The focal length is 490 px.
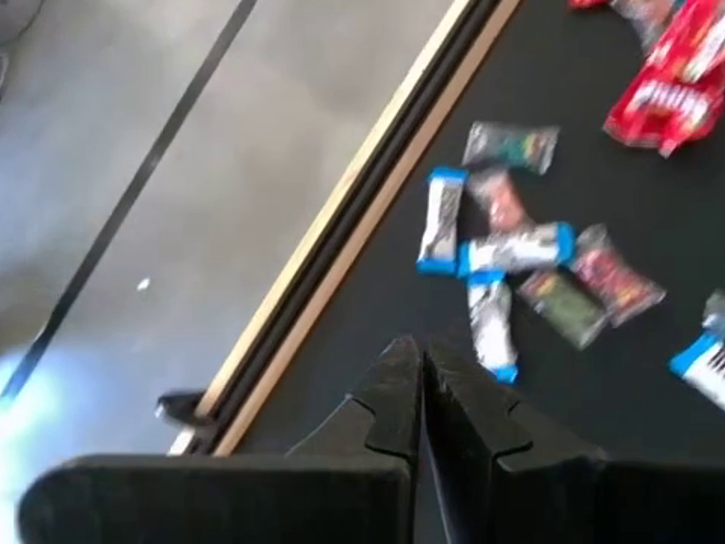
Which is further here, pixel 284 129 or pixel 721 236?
pixel 284 129

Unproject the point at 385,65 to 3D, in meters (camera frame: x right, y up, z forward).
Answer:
(0.074, 0.648, 1.537)

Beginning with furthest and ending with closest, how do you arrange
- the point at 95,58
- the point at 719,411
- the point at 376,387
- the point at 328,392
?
the point at 95,58 → the point at 328,392 → the point at 719,411 → the point at 376,387

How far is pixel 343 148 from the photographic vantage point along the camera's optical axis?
153.7 cm

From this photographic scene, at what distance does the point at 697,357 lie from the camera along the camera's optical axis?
340mm

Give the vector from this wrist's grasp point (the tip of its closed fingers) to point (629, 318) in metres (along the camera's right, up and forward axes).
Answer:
(0.186, -0.014, 0.248)

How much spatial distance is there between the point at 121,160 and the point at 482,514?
214.7 centimetres

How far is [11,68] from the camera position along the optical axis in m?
2.364

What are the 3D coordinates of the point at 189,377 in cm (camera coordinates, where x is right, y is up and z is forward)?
(-56.1, -34.1, 160.1)

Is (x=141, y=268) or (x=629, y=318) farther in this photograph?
(x=141, y=268)

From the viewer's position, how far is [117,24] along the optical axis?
2116 millimetres

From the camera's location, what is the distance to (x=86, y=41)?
2180mm

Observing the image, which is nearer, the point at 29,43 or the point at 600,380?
the point at 600,380

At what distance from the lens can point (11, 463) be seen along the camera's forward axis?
6.081 feet

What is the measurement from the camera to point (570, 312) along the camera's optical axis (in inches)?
14.94

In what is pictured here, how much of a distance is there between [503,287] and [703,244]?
15.1 centimetres

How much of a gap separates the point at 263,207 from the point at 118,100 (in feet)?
3.011

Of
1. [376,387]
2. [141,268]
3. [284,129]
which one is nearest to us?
[376,387]

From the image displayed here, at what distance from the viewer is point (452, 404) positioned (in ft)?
0.254

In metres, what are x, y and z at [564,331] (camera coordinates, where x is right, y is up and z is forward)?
(0.159, -0.047, 0.380)

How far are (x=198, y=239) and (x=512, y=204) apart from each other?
1459 millimetres

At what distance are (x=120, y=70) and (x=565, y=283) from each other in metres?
2.196

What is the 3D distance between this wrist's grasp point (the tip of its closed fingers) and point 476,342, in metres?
0.303

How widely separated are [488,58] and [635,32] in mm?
124

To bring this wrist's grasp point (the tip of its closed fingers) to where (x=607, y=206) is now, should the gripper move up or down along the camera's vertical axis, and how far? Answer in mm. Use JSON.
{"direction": "up", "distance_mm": 73}

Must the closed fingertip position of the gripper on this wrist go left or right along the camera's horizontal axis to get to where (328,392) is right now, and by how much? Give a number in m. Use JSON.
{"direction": "left", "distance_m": 0.045}

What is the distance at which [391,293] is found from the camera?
17.67 inches
